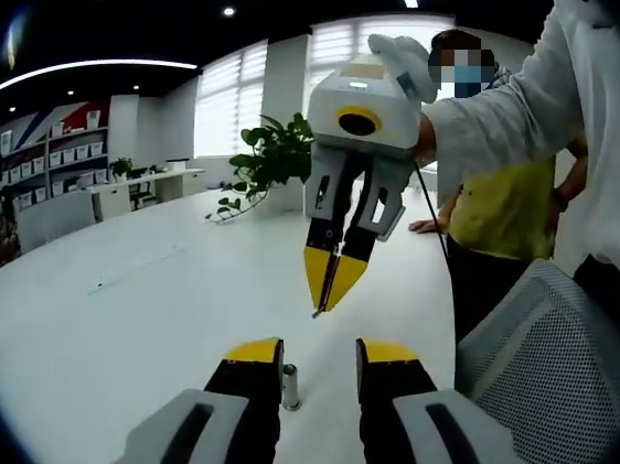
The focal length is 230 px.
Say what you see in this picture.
Above a white table, a hand-held gripper with yellow-tipped fingers points downward, while another pair of yellow-tipped jaws reaches in from the bottom edge near a small metallic cylinder.

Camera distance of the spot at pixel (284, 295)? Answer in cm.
roughly 35.9 centimetres

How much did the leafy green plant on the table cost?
I can't tell the plant's price from a photo.

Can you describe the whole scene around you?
I'm over a large white table in an office-like room with bright windows with blinds, a leafy green plant and shelves of white containers in the background. On the right, someone in a white sleeve holds a white and grey gripper with yellow tips, and a person in a face mask and a yellow top stands behind. My own yellow-tipped jaws are open at the bottom of the view, with a small metallic cylinder standing near the left one.

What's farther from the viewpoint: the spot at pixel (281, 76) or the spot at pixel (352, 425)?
the spot at pixel (281, 76)

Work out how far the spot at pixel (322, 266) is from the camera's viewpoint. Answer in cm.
roughly 16.9 centimetres

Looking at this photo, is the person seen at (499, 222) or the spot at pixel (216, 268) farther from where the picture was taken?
the person seen at (499, 222)

